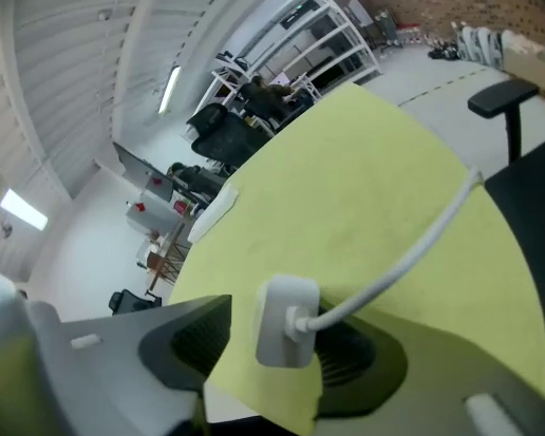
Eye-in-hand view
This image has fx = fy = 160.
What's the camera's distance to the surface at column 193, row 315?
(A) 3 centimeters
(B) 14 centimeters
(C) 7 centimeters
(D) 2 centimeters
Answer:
C
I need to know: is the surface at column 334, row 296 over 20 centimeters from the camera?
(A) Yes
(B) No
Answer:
B
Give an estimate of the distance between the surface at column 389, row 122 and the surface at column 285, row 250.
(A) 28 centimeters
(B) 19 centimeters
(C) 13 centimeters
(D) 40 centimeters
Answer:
B
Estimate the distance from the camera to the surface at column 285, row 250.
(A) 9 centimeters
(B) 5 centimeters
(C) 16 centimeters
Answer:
C
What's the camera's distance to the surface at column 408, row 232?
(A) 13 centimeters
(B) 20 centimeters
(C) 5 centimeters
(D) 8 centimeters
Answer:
D
